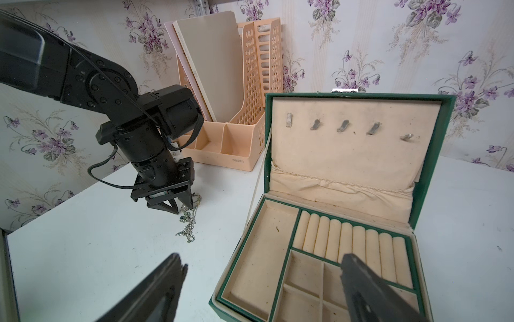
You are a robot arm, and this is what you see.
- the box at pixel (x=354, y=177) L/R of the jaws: right
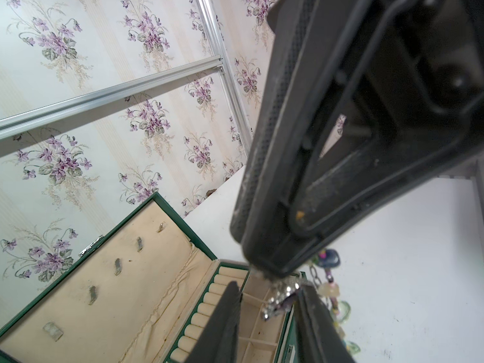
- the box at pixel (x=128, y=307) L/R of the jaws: left
